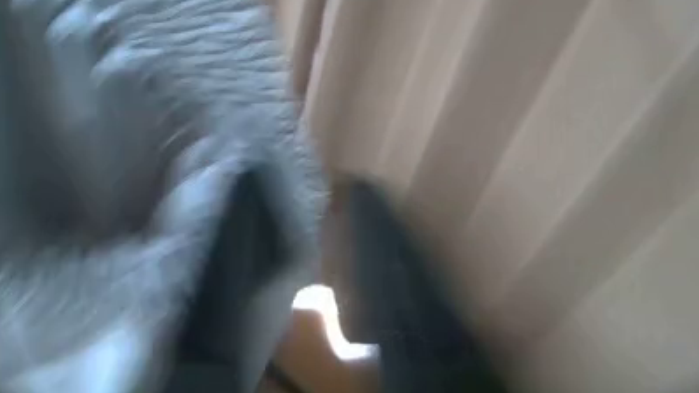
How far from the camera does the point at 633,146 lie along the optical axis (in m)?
0.633

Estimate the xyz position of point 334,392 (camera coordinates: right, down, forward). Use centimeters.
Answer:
(-3.0, 37.6, 109.6)

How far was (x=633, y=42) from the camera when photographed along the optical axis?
597mm

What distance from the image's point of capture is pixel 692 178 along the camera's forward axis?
24.86 inches

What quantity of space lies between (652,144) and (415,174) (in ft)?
0.983

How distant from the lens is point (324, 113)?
859 millimetres

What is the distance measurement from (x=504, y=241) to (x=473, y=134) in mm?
152

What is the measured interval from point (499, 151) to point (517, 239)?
0.118 meters

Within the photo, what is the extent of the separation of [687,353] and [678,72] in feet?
1.139

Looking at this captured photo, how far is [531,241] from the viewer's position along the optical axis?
763 millimetres

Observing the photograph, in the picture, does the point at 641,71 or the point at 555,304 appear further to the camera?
the point at 555,304

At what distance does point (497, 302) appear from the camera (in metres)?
0.848

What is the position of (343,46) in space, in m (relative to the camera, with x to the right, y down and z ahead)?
(-0.010, -0.199, 0.774)

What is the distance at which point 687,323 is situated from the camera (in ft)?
2.334

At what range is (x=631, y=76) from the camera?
60.9 cm

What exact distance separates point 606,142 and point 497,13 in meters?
0.180

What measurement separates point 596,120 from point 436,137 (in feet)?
0.652

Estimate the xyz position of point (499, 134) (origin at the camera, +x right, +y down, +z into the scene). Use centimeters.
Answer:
(18.2, -7.6, 74.5)

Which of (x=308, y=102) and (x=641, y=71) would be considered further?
(x=308, y=102)

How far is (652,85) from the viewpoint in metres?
0.596
